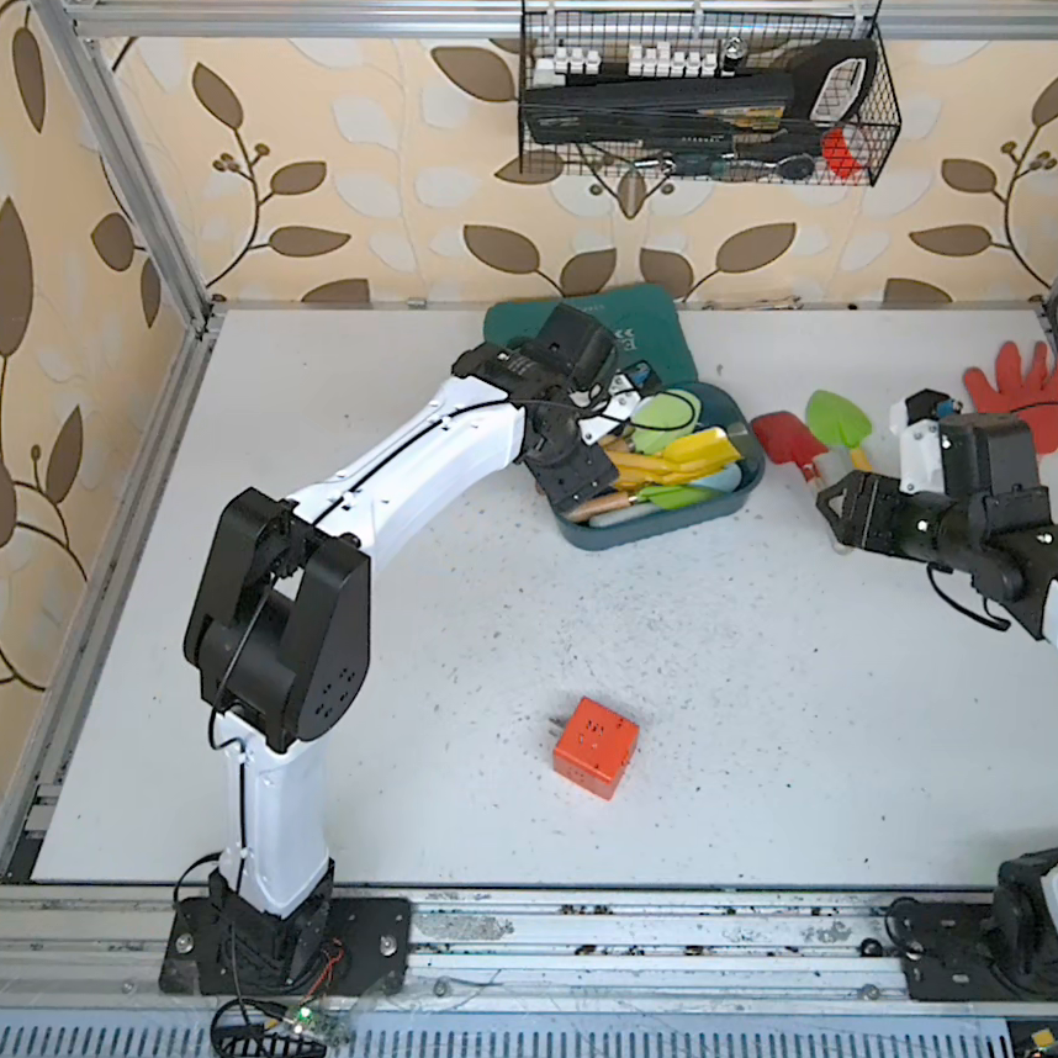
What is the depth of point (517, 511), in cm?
103.6
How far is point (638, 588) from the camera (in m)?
0.968
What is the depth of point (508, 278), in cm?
123.1
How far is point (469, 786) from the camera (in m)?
0.846
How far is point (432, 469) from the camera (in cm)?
57.6
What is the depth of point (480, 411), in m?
0.623
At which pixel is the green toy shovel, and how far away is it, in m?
(840, 423), 1.080 m
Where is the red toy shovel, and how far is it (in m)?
(782, 435), 1.088 m
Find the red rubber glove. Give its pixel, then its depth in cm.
(1015, 390), 114.1 cm
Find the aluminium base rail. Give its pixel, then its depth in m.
(592, 941), 0.765 m
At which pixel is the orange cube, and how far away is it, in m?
(596, 746), 0.808 m
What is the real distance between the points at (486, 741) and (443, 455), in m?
0.407
